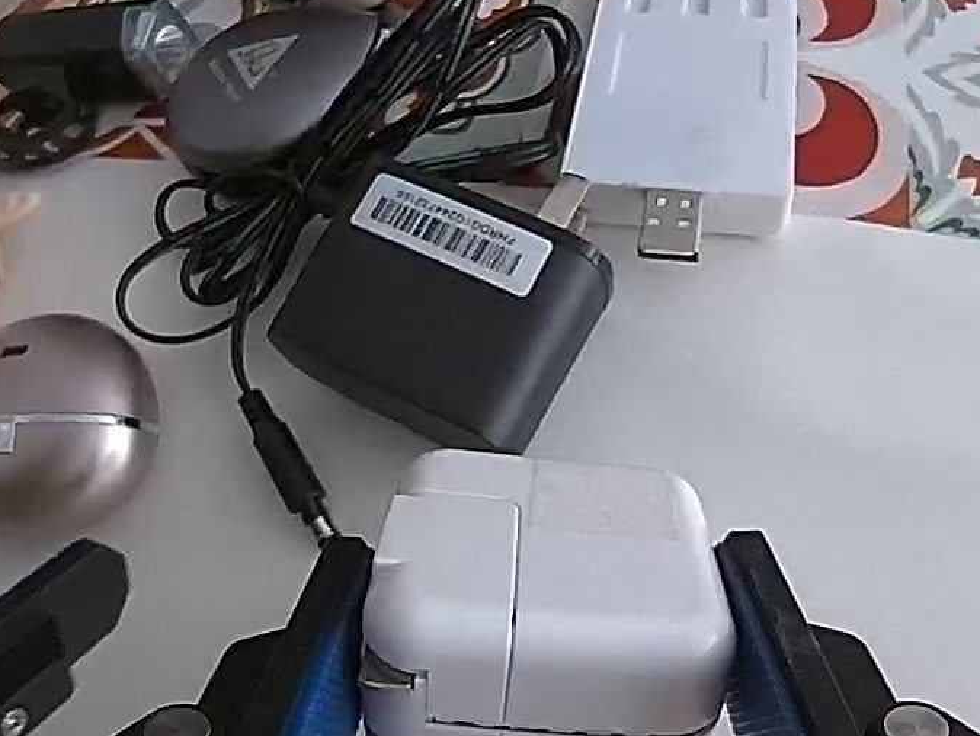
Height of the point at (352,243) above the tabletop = 3.3 cm.
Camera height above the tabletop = 16.5 cm.
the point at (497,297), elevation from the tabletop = 2.9 cm.
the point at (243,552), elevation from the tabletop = 0.0 cm.
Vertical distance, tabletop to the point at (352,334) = 2.9 cm.
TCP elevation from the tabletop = 3.5 cm.
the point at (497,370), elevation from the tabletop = 2.6 cm.
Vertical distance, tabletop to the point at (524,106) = 0.0 cm.
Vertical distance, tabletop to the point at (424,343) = 2.8 cm.
